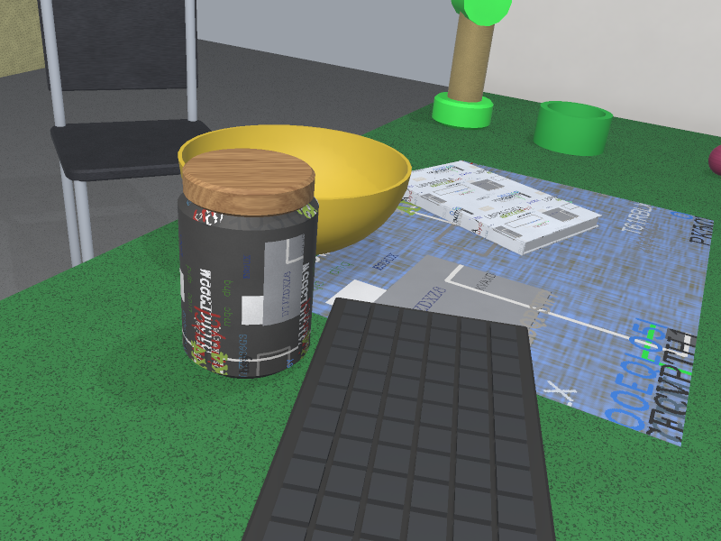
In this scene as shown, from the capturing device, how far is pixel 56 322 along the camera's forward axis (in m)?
0.42

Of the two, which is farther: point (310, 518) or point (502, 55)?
point (502, 55)

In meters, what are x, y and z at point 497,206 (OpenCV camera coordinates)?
(0.130, -0.061, 0.639)

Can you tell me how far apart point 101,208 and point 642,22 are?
208.9cm

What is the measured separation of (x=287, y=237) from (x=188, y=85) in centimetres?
182.7

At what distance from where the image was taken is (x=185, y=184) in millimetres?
349

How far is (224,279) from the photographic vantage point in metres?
0.35

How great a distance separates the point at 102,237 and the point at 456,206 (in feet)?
6.46

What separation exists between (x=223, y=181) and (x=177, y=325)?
13.1 cm

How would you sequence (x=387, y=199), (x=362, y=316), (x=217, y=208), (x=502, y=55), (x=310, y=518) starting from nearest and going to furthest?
1. (x=310, y=518)
2. (x=217, y=208)
3. (x=362, y=316)
4. (x=387, y=199)
5. (x=502, y=55)

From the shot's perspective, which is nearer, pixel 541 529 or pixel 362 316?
pixel 541 529

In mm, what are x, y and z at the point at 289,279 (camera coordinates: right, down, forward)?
(-38, 5, 363)

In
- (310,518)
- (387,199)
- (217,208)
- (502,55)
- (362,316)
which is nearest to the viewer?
(310,518)

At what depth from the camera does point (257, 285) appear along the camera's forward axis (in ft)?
1.16

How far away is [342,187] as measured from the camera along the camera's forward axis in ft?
2.01

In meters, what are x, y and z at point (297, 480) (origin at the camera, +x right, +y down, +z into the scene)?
(-0.028, 0.093, 0.298)

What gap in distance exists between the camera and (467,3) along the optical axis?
2.816 feet

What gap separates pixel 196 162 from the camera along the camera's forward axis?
362mm

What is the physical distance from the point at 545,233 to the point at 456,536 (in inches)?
14.35

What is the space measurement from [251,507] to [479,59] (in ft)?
2.45

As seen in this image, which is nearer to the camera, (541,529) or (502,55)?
(541,529)

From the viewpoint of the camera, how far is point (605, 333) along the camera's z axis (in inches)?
18.52

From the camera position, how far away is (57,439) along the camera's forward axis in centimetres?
33.1
